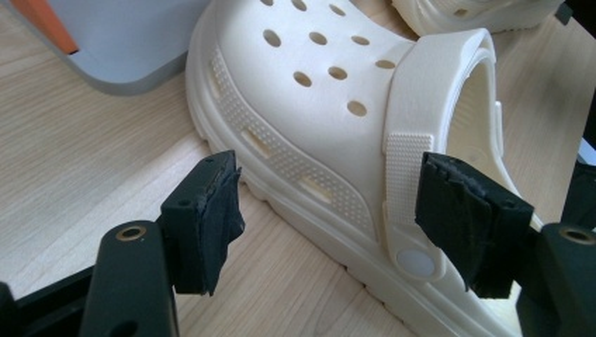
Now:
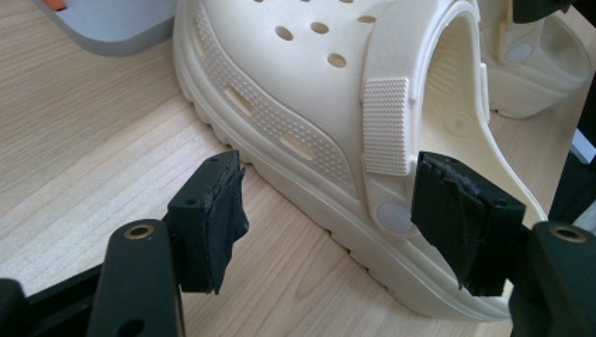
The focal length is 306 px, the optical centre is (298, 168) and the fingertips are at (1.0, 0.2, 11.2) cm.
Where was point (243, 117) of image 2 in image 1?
[260, 159]
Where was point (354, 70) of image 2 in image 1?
[376, 120]
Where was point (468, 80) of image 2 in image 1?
[483, 118]
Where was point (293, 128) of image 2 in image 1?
[312, 173]
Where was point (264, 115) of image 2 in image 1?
[282, 159]
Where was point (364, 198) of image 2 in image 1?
[383, 241]
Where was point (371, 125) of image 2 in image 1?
[394, 178]
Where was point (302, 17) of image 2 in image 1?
[320, 61]
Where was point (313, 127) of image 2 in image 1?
[333, 173]
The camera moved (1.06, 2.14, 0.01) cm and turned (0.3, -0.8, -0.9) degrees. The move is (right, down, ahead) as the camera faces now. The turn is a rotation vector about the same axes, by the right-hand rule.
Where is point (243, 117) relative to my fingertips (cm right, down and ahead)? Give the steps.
Same point in image 1: (260, 159)
Lens distortion: small
Without the rotation = (260, 159) rotated by (-0.3, 0.8, 0.9) degrees = (264, 160)
Disparity in y = 160 - 117 = 43 px
Pixels from centre = 160 - 168 = -8 px
Depth = (focal length * move down - pixels from centre * move ahead) / disparity = (306 * 2.14 - (-8) * 0.01) / 43 = (654.84 - (-0.08)) / 43 = 654.92 / 43 = 15.2 cm
Right of the camera = (x - centre x) * depth / focal length = (243 - 298) * 15.2 / 306 = -2.7 cm
Down from the camera = (y - centre y) * depth / focal length = (117 - 168) * 15.2 / 306 = -2.5 cm
Offset = (right, down, depth) - fingertips = (-2.7, -2.5, 15.2) - (1.0, 0.2, 11.2) = (-3.7, -2.7, 4.0) cm
Between the fingers? no
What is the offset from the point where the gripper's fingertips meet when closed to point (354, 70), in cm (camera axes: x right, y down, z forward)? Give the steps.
Same point in image 1: (376, 120)
Lens distortion: small
Without the rotation = (376, 120) rotated by (-0.3, 0.8, 0.9) degrees = (381, 123)
Disparity in y = 123 - 70 = 53 px
Pixels from centre = 123 - 168 = -45 px
Depth = (focal length * move down - pixels from centre * move ahead) / disparity = (306 * 2.14 - (-45) * 0.01) / 53 = (654.84 - (-0.45)) / 53 = 655.29 / 53 = 12.4 cm
Right of the camera = (x - centre x) * depth / focal length = (354 - 298) * 12.4 / 306 = 2.3 cm
Down from the camera = (y - centre y) * depth / focal length = (70 - 168) * 12.4 / 306 = -4.0 cm
Offset = (right, down, depth) - fingertips = (2.3, -4.0, 12.4) - (1.0, 0.2, 11.2) = (1.3, -4.2, 1.2) cm
Between the fingers? no
